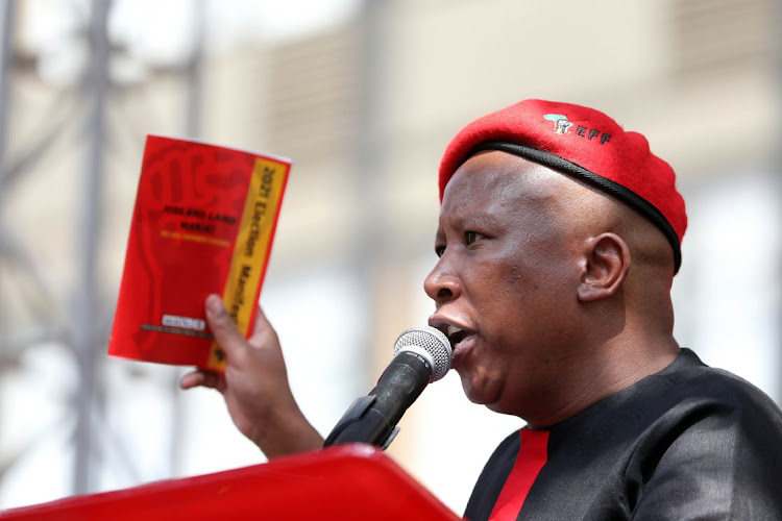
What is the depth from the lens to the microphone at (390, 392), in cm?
229.2
